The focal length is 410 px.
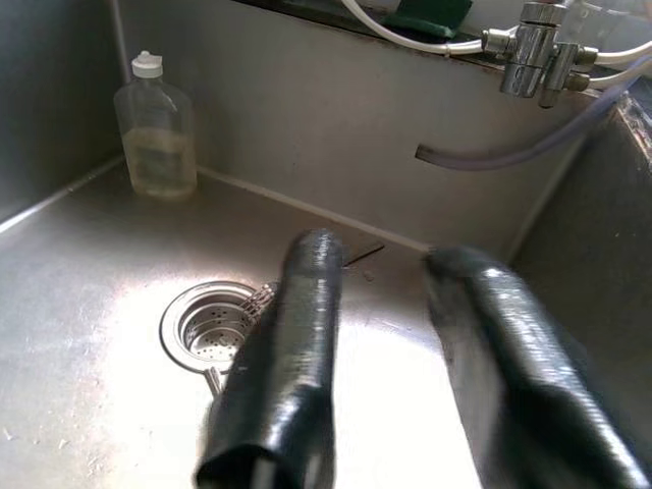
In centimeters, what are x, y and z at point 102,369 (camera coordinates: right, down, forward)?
(-18.8, 11.0, 34.1)

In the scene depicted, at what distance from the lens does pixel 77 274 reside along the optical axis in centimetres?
40.7

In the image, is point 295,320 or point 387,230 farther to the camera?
point 387,230

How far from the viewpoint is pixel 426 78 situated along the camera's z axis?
1.283 feet

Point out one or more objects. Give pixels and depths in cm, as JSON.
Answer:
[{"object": "bottle", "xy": [156, 127], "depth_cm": 45.0}, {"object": "drain", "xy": [209, 326], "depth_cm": 40.6}]

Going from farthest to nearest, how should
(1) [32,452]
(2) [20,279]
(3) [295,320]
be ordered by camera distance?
(2) [20,279] > (1) [32,452] > (3) [295,320]

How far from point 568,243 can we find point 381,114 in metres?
0.217

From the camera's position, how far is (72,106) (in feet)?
1.484

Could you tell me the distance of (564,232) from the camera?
0.332 m

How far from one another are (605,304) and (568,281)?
0.182 ft

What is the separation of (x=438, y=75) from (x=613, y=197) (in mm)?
189

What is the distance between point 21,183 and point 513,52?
475mm

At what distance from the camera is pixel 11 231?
0.430m

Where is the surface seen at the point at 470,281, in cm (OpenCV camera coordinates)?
(2.6, 0.8, 7.3)

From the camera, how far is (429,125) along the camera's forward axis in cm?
41.4

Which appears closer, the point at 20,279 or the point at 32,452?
the point at 32,452

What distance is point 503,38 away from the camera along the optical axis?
25.0 centimetres

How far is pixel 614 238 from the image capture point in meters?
0.261
